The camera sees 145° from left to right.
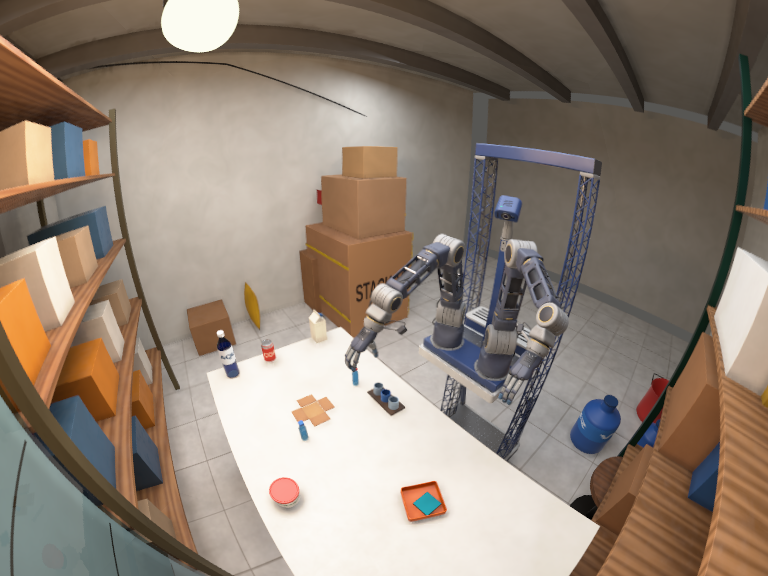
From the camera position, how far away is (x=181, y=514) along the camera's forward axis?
0.941m

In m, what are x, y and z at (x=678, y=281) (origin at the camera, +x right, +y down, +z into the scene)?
(4.627, -0.102, 3.150)

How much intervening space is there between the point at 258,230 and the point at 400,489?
3055mm

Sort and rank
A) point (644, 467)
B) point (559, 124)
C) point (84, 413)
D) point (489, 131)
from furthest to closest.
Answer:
point (489, 131), point (559, 124), point (644, 467), point (84, 413)

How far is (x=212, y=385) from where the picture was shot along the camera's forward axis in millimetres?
1298

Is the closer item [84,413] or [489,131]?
[84,413]

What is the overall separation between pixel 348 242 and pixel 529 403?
2.084 metres

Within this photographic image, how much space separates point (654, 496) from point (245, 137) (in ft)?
13.088

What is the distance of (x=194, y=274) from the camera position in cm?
288.3

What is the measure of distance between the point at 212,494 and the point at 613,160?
6.312m

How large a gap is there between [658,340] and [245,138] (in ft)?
19.097

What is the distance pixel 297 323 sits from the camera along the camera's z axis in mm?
3452

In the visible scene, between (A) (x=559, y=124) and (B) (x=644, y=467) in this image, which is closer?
(B) (x=644, y=467)

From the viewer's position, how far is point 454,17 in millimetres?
1631

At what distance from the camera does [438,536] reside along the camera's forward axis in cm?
72.0

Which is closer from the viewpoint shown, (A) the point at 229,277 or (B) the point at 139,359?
(B) the point at 139,359

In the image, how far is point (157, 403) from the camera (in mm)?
1563

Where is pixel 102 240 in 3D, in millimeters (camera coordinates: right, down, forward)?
(-1737, -293, 1278)

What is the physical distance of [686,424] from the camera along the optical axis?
65.0 centimetres

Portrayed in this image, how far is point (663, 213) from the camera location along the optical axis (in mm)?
3146

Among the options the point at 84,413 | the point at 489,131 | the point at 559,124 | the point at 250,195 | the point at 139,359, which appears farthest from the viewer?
the point at 489,131

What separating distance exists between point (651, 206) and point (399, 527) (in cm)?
524.4

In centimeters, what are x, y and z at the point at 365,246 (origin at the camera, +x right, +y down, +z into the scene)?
(-17.7, -39.6, 286.7)
